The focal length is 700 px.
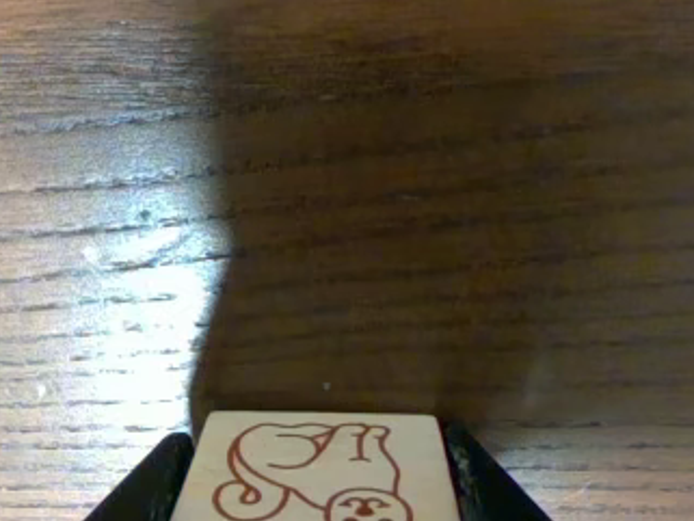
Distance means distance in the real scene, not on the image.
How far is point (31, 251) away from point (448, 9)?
0.059 m

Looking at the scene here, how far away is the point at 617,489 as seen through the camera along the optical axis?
0.099m

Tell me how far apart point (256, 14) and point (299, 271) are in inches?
1.22

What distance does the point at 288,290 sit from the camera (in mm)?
88

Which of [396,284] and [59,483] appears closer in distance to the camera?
[396,284]

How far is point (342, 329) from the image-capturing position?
3.56 inches

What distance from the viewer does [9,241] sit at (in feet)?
0.289

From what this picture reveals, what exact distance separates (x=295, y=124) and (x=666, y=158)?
0.041m

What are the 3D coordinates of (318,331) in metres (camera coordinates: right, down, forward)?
(-0.004, 0.009, 0.091)

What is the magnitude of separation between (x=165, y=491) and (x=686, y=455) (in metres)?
0.067

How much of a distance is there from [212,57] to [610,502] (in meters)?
0.080

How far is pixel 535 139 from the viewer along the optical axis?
0.077 m

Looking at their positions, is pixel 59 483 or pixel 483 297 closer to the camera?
pixel 483 297

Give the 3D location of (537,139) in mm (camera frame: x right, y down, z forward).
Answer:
(21, -13, 77)

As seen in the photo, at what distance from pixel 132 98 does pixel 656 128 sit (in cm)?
5.8

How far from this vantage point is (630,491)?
99mm

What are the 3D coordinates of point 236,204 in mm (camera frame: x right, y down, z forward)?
(-13, -7, 83)

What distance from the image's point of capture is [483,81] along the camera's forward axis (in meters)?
0.075

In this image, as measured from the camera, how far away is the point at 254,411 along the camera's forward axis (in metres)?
0.094

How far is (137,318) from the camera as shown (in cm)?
9.2
